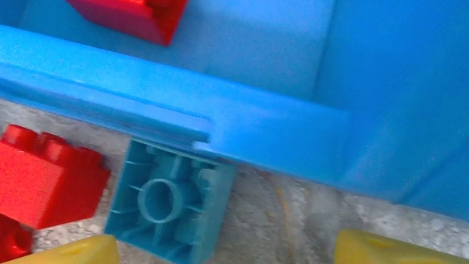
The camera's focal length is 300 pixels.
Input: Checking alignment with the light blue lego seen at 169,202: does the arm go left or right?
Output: left
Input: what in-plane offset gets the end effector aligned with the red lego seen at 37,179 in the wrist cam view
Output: left by 0.056 metres / up by 0.021 metres
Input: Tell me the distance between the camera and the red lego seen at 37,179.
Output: 0.089 metres
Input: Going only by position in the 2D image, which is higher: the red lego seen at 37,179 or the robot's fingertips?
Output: the red lego seen at 37,179
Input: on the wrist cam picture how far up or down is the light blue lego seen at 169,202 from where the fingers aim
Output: up by 0.008 metres
